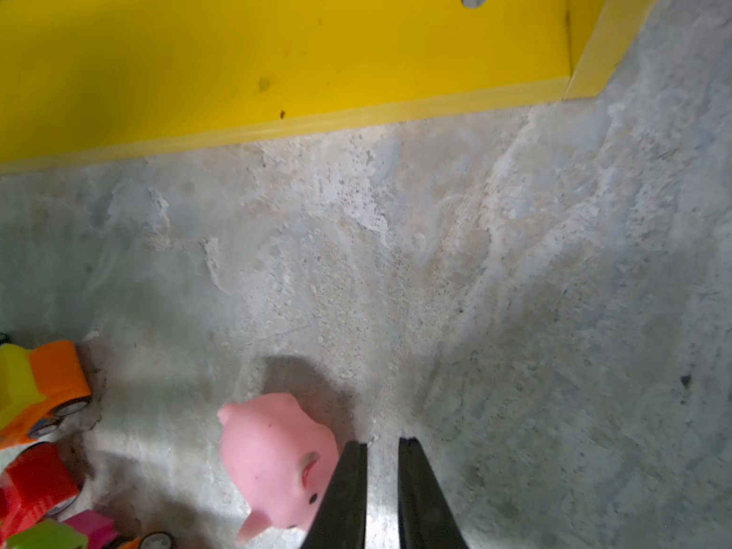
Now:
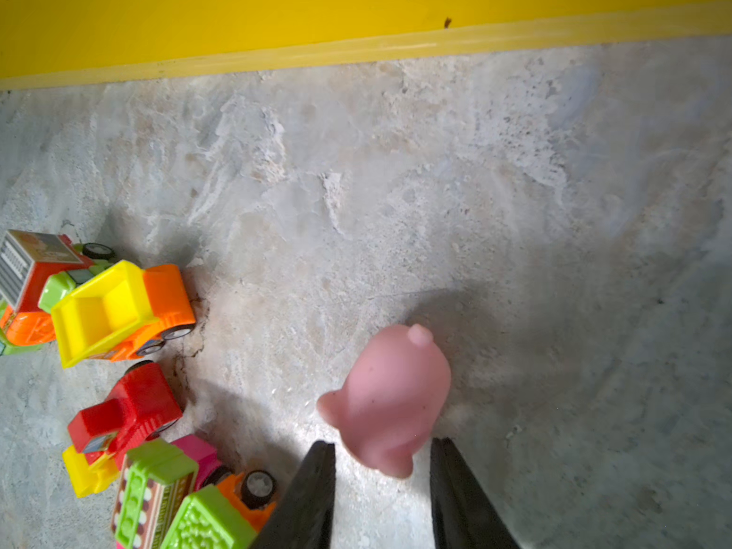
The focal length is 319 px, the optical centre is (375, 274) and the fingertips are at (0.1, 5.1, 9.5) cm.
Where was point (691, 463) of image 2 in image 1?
[498, 438]
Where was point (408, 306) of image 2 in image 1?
[280, 346]
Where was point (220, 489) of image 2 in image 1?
out of view
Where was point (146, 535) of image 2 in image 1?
out of view
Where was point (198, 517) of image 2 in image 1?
out of view
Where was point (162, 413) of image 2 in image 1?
[53, 494]
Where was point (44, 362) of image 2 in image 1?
out of view
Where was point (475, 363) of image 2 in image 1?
[337, 386]
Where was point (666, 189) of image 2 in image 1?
[453, 224]
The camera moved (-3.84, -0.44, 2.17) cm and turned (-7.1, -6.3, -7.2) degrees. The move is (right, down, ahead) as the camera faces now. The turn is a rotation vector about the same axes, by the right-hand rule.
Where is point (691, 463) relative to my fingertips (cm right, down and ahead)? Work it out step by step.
Same point in image 1: (498, 438)
Lens distortion: small
Without the rotation = (498, 438) rotated by (7.1, 6.3, 7.2) degrees = (512, 413)
Disparity in x = 512 - 691 = -179 px
Pixels from centre = 512 - 375 = 137 px
Depth = (focal length · move right - pixels from centre · move ahead) / disparity = (319 · (-3.84) - 137 · 2.17) / (-179) = (-1224.96 - 297.29) / (-179) = -1522.25 / (-179) = 8.5 cm
Right of the camera ≈ 8.5 cm
Down from the camera ≈ 4.7 cm
From the fingertips = (right, down, depth) - fingertips = (8.5, 4.7, 8.5) - (0.1, 5.1, 9.5) = (8.4, -0.4, -1.0) cm
Between the fingers? no
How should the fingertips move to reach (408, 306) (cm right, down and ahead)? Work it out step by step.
Same point in image 1: (280, 346)
Lens distortion: small
Without the rotation = (280, 346) rotated by (7.1, 6.3, 7.2) degrees = (313, 294)
Disparity in x = 313 - 408 = -95 px
Pixels from centre = 313 - 375 = -62 px
Depth = (focal length · move right - pixels from centre · move ahead) / disparity = (319 · (-3.84) - (-62) · 2.17) / (-95) = (-1224.96 - (-134.54)) / (-95) = -1090.42 / (-95) = 11.5 cm
Right of the camera = (x - centre x) · depth / focal length = (408 - 375) · 11.5 / 319 = 1.2 cm
Down from the camera = (y - centre y) · depth / focal length = (306 - 274) · 11.5 / 319 = 1.2 cm
From the fingertips = (right, down, depth) - fingertips = (1.2, 1.2, 11.5) - (0.1, 5.1, 9.5) = (1.1, -3.9, 2.0) cm
Between the fingers? no
